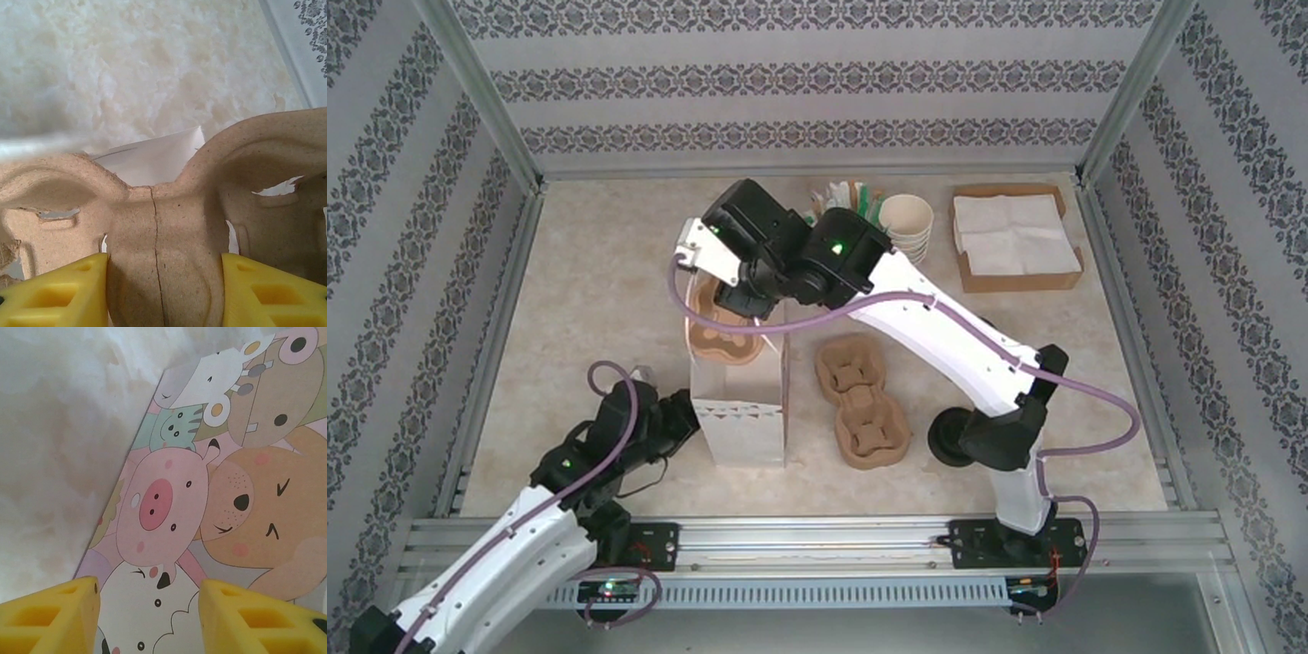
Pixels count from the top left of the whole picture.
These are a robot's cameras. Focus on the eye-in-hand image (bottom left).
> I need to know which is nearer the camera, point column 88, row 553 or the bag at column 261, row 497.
bag at column 261, row 497
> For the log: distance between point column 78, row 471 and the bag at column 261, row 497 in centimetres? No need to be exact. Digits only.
10
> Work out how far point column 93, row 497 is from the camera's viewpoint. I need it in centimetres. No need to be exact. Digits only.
16
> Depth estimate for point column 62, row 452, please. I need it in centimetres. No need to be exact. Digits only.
14
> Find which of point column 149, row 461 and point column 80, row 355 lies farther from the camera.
point column 149, row 461
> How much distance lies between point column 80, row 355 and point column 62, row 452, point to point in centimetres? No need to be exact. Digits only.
5
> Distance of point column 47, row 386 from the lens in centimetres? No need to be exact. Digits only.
13
